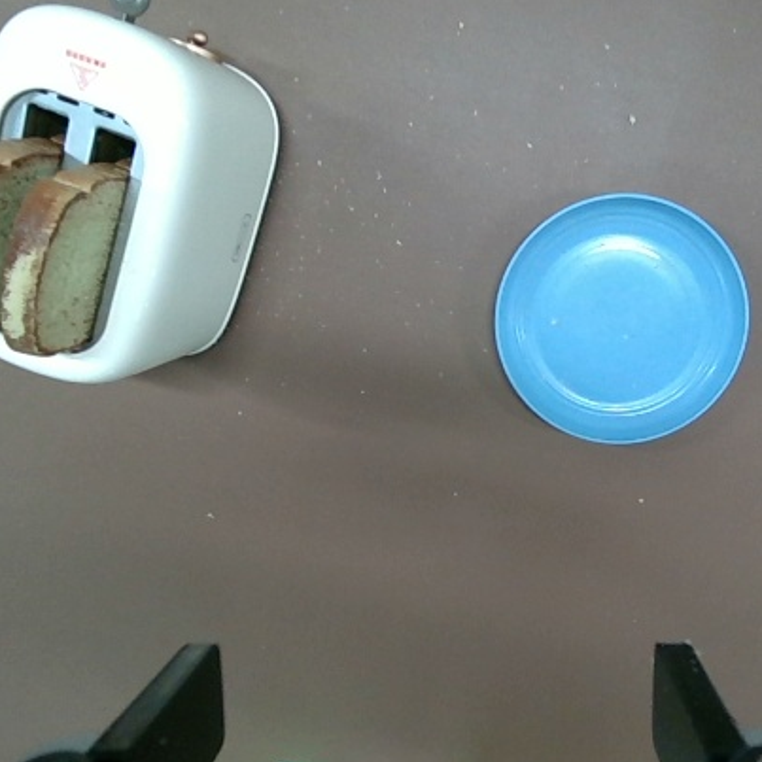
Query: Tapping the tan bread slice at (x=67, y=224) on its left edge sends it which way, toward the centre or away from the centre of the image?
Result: toward the centre
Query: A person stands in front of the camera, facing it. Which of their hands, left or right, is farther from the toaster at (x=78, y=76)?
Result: left
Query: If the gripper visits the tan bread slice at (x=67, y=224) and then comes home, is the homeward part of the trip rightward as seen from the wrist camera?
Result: yes
